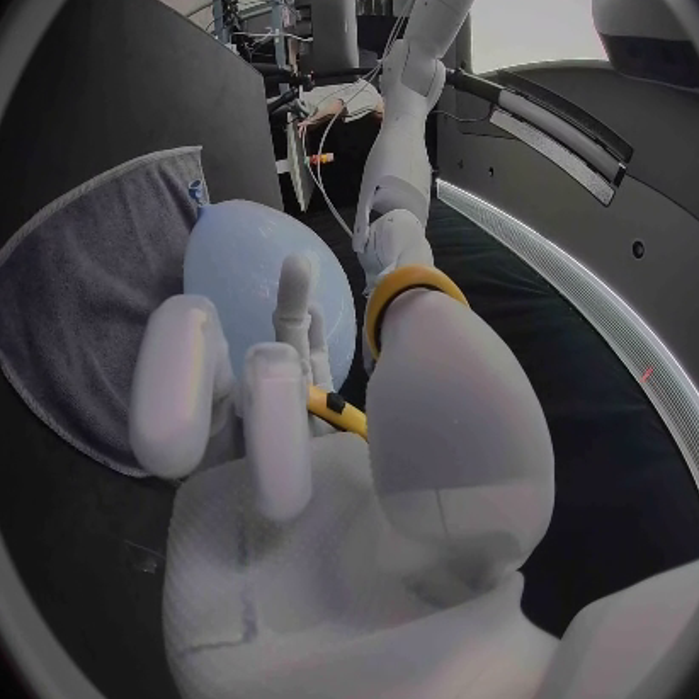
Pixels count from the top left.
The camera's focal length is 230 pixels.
Pick the farther one: pixel (254,218) or pixel (529,218).
pixel (529,218)
Which one is more distant from the lens: pixel (545,194) or pixel (468,107)?
pixel (468,107)
So how far away from us is pixel (505,157) in this picture? Round it.
about 139cm
How much further away from here is pixel (505,233) than pixel (238,96)? Round it.
about 131cm
